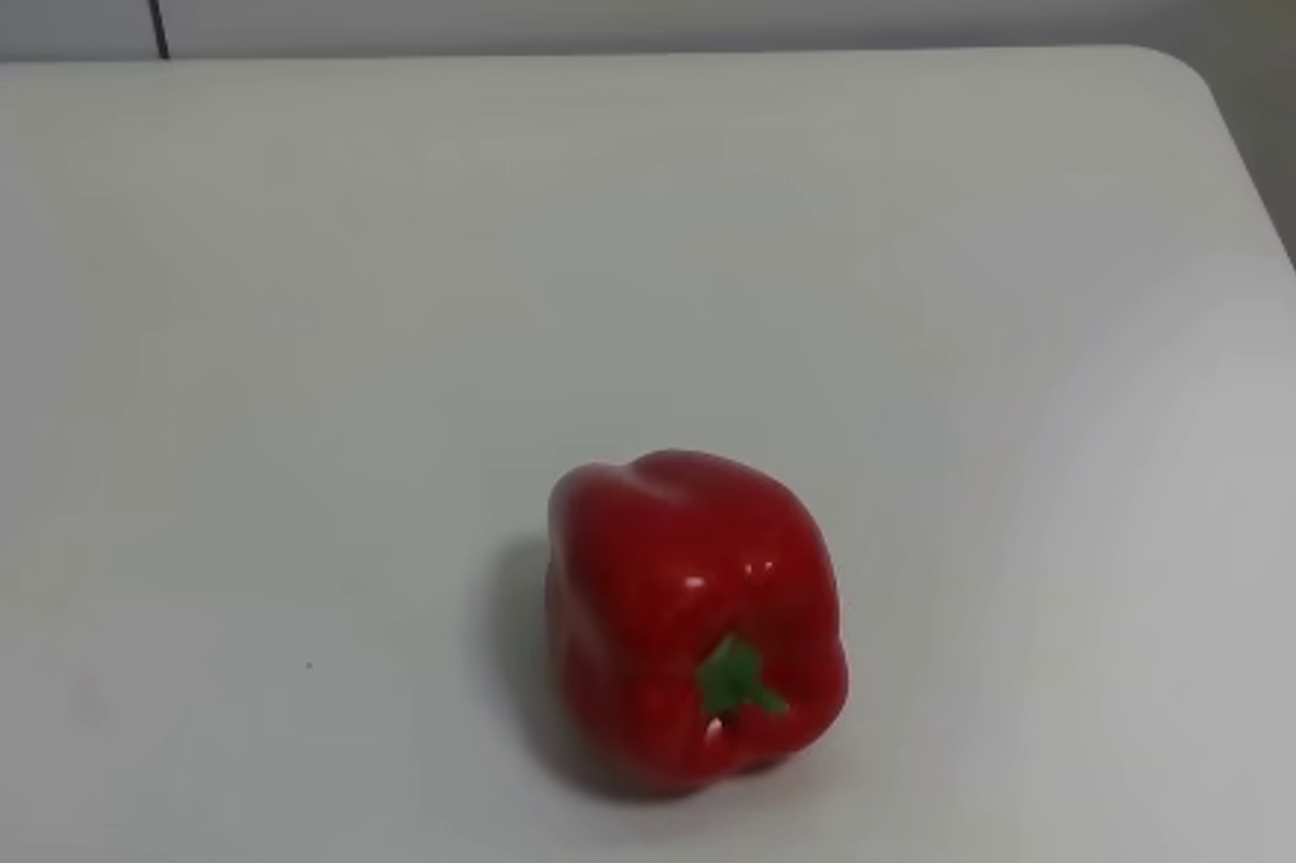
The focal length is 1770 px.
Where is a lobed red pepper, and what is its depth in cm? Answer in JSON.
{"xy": [690, 596], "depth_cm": 41.4}
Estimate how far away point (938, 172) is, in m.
0.625
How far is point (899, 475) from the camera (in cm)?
53.0
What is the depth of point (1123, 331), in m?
0.576
